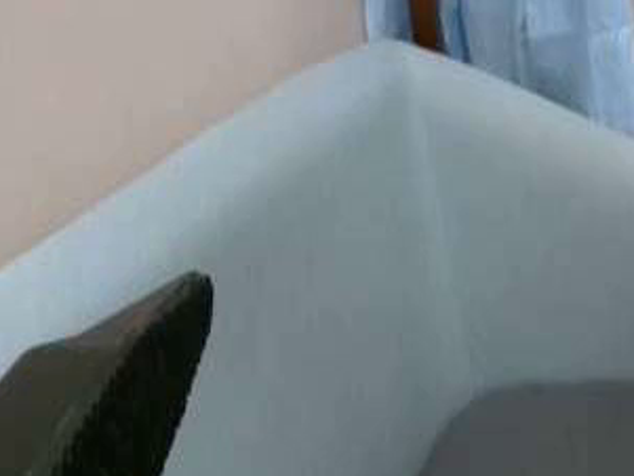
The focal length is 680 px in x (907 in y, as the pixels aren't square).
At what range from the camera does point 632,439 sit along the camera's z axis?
2.392 feet

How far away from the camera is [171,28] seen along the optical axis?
2.439ft

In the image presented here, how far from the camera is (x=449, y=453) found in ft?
2.675

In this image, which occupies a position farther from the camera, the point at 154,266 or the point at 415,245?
the point at 415,245

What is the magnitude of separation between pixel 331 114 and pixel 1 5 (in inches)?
11.77

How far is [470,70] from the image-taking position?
845mm

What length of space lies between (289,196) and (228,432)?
17.7 cm

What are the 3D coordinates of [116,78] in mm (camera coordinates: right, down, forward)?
(-184, -111, 690)

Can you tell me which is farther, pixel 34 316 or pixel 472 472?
pixel 472 472

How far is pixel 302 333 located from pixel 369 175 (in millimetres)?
172

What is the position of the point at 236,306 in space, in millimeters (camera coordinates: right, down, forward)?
(-67, 45, 607)

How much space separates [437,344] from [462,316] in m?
0.043

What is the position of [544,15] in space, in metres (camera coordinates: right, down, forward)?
(0.317, -0.233, 0.931)

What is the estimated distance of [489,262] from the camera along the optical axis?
83.5cm

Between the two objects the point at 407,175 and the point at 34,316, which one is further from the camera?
the point at 407,175

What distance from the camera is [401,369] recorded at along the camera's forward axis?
2.637 feet

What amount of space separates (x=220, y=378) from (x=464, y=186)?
37.6cm

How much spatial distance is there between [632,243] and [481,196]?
0.603ft

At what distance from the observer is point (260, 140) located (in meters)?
0.671

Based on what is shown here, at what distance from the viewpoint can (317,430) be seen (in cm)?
67.8

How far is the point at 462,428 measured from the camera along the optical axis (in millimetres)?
840
